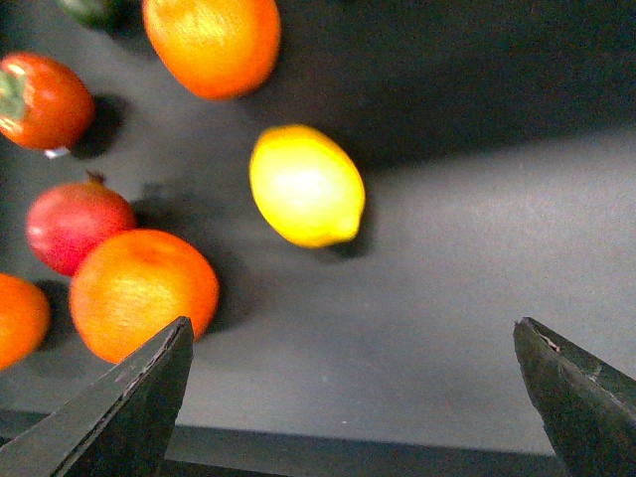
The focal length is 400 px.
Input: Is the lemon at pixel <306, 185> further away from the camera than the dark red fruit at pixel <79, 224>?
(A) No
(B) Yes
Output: A
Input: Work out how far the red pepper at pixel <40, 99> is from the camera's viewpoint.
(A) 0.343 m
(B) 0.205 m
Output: A
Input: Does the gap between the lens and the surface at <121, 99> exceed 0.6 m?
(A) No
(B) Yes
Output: A
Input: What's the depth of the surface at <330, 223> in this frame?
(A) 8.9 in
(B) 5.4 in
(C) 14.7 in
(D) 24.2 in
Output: A
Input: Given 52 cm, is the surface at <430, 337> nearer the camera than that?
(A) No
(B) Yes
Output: B
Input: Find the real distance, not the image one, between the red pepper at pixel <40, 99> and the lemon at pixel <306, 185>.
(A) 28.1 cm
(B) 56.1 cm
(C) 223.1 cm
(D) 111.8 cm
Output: A
